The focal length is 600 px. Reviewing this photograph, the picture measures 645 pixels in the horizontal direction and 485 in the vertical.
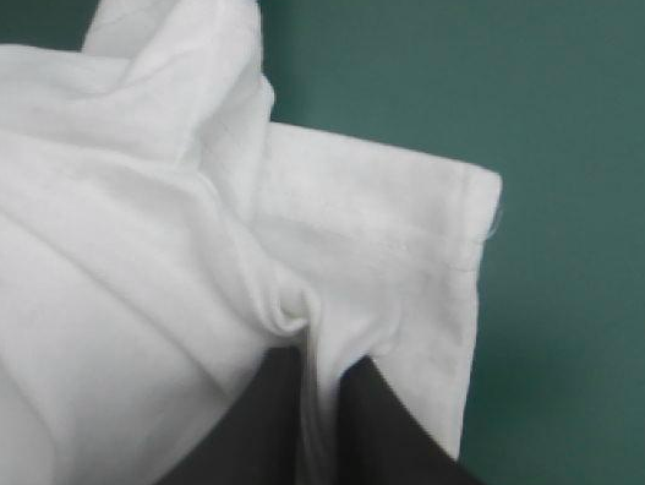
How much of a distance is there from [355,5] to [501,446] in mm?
114

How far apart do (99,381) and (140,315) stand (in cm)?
1.5

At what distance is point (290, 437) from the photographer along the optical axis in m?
0.100

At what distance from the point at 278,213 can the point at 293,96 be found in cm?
3.0

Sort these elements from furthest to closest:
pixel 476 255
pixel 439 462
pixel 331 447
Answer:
pixel 476 255 → pixel 331 447 → pixel 439 462

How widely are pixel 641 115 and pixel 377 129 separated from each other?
0.201ft

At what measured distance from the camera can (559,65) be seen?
0.145 m

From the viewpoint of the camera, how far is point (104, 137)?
0.395 feet

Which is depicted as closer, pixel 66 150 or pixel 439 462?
pixel 439 462

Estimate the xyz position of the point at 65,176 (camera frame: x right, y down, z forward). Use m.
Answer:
(-0.051, -0.013, 0.120)

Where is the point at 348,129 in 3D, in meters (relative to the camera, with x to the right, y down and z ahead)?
(0.006, -0.028, 0.149)

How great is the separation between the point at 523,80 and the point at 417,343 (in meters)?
0.067

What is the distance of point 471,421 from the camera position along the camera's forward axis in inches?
5.95

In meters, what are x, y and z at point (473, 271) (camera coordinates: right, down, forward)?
(0.035, 0.007, 0.142)

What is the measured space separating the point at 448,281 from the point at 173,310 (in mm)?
63

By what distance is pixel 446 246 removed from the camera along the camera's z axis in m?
0.142

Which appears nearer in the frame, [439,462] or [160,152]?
[439,462]

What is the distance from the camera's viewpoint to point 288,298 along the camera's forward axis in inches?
4.75

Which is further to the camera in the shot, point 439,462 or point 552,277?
point 552,277

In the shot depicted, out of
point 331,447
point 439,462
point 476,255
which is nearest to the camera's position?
point 439,462

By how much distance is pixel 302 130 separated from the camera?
5.71 inches

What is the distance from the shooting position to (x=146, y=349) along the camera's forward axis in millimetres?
123

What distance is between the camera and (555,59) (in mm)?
145
